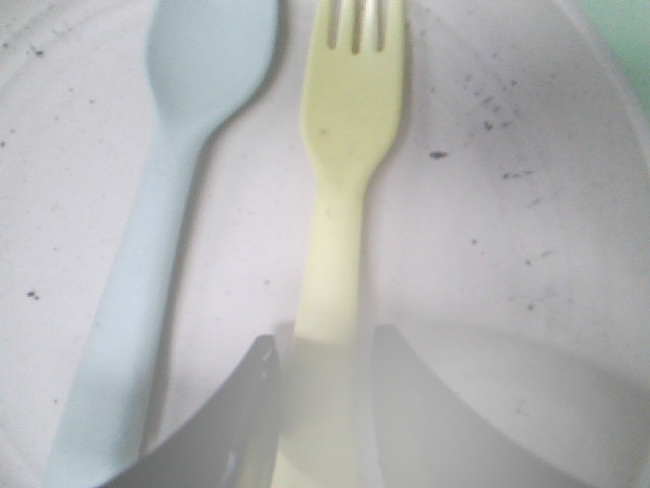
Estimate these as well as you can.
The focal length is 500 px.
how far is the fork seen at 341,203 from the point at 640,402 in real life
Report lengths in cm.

Straight line: 8.2 cm.

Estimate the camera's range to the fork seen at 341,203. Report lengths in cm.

Depth: 11.7 cm.

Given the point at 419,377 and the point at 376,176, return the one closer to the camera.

The point at 419,377, I think.

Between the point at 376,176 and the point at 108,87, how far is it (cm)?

7.3 cm

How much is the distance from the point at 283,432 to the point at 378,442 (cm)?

approx 2.1 cm

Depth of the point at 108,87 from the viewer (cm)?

Close to 13.0 cm.

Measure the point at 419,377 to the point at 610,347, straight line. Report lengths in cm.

Close to 5.9 cm.

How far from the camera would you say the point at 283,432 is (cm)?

It's about 10.7 cm away.

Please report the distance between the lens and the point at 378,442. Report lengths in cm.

11.1 cm from the camera.

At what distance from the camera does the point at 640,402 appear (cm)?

Roughly 11.6 cm.

